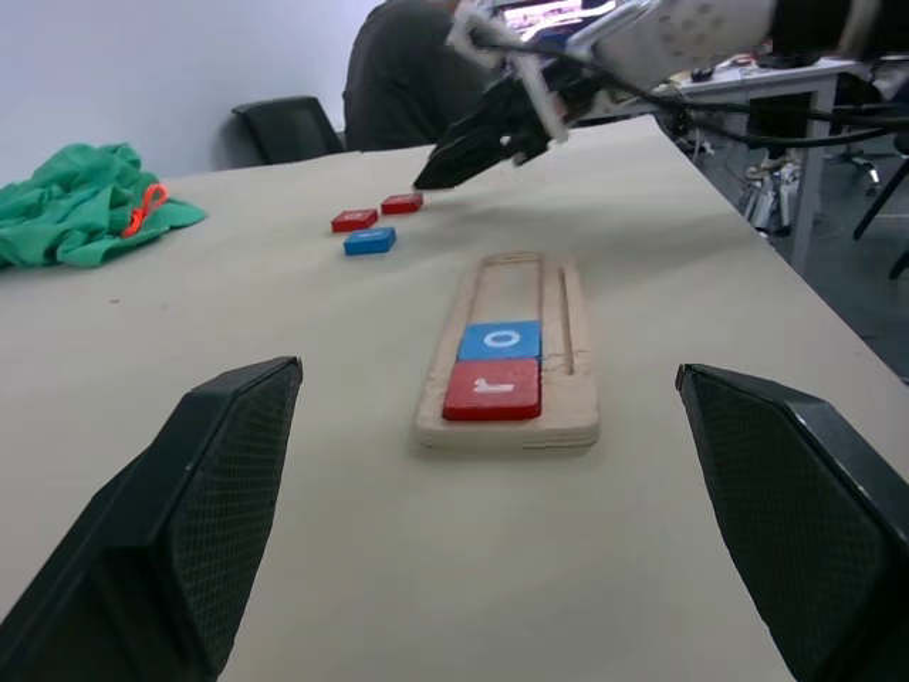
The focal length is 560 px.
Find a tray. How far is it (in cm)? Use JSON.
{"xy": [568, 395], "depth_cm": 18.3}
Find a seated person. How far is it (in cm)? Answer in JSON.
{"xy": [414, 78], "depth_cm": 94.5}
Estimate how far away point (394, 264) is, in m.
0.335
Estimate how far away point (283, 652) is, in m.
0.115
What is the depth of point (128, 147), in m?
0.526
